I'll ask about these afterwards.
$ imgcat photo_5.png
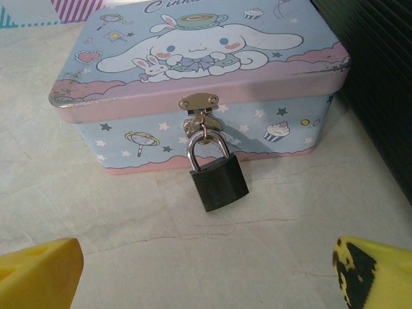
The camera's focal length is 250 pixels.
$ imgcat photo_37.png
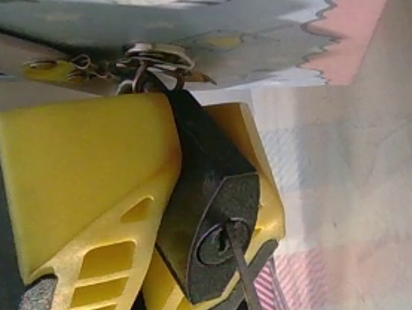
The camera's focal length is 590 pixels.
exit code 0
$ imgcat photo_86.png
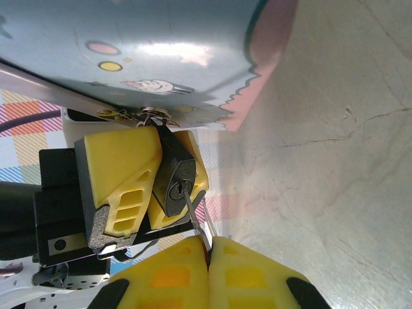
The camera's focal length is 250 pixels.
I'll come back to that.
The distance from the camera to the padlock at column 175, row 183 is 10.4 cm.
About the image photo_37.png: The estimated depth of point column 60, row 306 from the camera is 11.4 cm.
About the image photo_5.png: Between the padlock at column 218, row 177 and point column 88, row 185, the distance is 10.5 cm.
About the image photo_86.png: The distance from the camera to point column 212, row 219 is 61.0 cm.
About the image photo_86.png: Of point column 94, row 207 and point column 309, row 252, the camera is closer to point column 94, row 207.
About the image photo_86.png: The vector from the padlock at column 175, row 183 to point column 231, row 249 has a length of 3.7 cm.
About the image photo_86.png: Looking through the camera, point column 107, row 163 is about 10.2 cm away.
